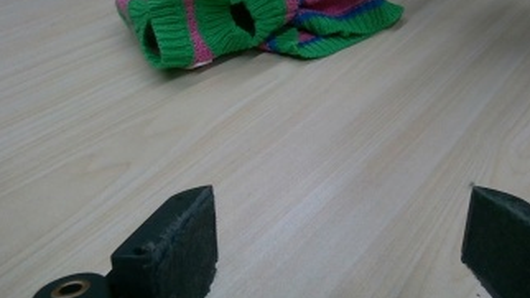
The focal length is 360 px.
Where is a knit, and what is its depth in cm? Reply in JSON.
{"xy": [195, 25], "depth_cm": 23.5}
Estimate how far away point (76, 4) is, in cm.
31.3
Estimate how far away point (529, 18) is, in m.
0.306
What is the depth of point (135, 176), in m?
0.192
